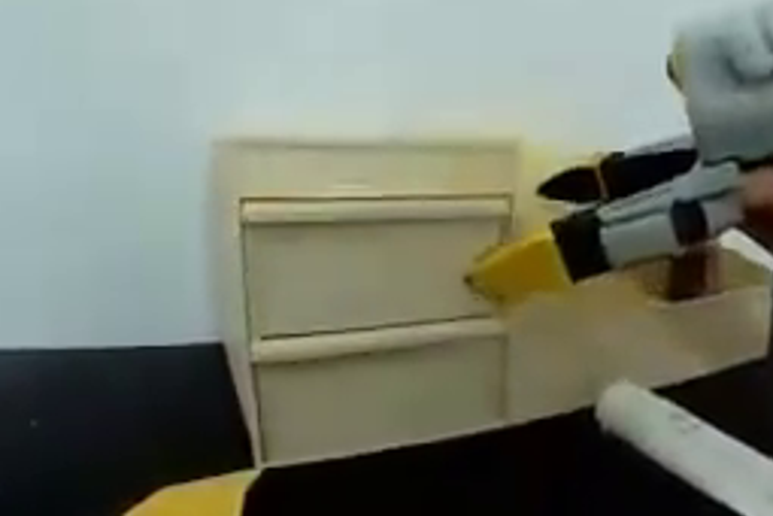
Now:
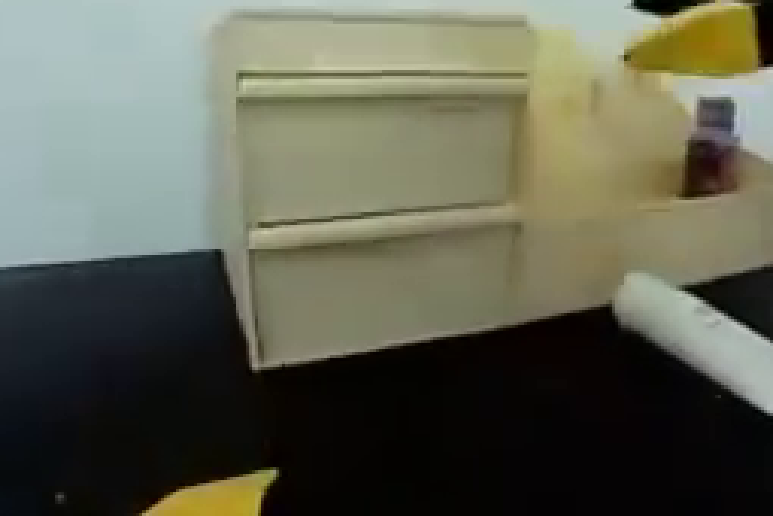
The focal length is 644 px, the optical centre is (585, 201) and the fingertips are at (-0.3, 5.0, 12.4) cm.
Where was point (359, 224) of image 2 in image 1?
[354, 338]
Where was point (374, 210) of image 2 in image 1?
[368, 325]
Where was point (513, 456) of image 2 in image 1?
out of view
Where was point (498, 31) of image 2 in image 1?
[483, 157]
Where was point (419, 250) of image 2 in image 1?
[411, 360]
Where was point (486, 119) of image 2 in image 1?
[471, 239]
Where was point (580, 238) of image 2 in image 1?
[562, 347]
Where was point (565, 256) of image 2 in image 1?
[547, 365]
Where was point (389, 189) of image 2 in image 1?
[382, 305]
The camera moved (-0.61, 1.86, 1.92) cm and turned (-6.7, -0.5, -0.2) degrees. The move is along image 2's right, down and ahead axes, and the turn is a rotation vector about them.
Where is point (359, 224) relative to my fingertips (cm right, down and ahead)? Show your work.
In image 1: (354, 338)
Lens distortion: too large to triangulate
Depth by eye ≈ 25.4 cm
Right of the camera ≈ -9.4 cm
Down from the camera ≈ 1.0 cm
From the fingertips = (right, down, depth) - fingertips = (-9.4, 1.0, 25.4) - (-0.3, 5.0, 12.4) = (-9.1, -4.0, 13.0) cm
Between the fingers? no
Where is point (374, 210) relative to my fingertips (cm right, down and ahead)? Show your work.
In image 1: (368, 325)
Lens distortion: too large to triangulate
Depth by eye ≈ 25.9 cm
Right of the camera ≈ -8.8 cm
Down from the camera ≈ 0.4 cm
From the fingertips = (right, down, depth) - fingertips = (-8.8, 0.4, 25.9) - (-0.3, 5.0, 12.4) = (-8.5, -4.6, 13.5) cm
Between the fingers? no
